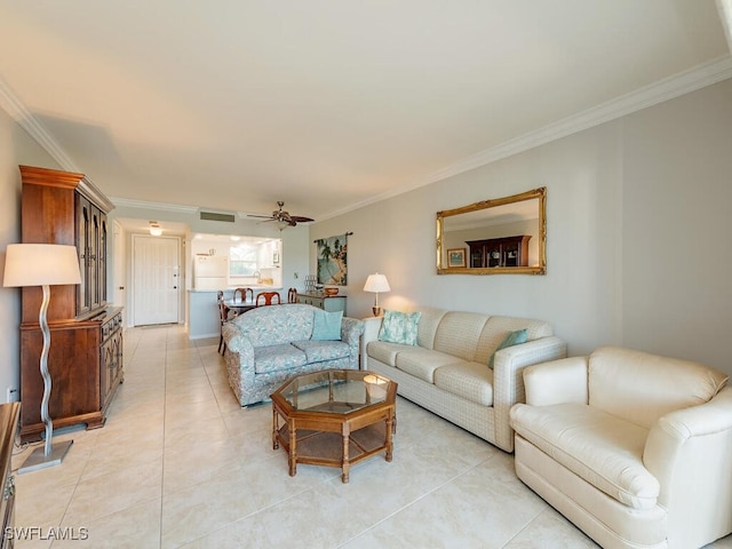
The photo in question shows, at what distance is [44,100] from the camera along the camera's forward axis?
232 centimetres

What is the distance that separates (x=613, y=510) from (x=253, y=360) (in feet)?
8.77

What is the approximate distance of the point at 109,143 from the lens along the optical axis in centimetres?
307

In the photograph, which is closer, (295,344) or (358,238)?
(295,344)

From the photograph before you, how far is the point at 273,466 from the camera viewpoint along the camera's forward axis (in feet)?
6.87

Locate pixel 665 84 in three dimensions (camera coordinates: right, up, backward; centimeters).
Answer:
(203, 129, -213)

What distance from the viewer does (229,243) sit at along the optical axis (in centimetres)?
748

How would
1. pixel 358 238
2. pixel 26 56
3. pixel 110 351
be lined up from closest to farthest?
pixel 26 56, pixel 110 351, pixel 358 238

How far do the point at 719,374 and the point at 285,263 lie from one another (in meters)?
6.67

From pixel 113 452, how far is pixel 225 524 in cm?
126

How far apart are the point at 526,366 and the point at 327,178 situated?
323 cm

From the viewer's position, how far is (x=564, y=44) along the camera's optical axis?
1.77 m

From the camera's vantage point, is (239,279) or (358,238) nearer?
(358,238)

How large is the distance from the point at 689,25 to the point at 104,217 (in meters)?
5.11

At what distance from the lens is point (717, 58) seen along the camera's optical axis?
1.90 m

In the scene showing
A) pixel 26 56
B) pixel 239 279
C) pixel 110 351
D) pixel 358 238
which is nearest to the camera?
pixel 26 56

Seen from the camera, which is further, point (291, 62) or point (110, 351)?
point (110, 351)

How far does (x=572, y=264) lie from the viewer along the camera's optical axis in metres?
2.68

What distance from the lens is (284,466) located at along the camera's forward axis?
2.09m

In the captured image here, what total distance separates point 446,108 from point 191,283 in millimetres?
6587

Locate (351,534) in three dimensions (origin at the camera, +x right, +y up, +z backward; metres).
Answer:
(-0.07, -1.28, -1.55)

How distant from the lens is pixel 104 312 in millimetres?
3096

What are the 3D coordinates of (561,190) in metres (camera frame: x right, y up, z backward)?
(1.70, 0.73, -2.75)
